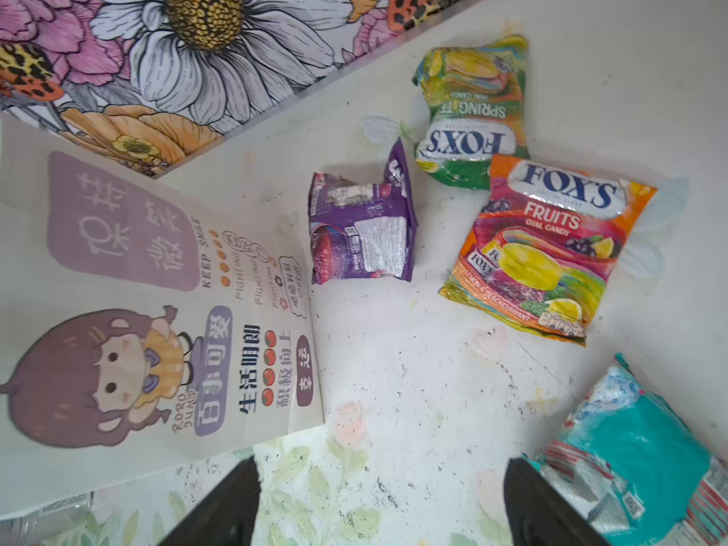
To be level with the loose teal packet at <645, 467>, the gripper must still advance 2.9 in.
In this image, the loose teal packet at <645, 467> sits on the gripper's right.
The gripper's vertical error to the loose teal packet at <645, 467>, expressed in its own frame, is 3.8 in down.
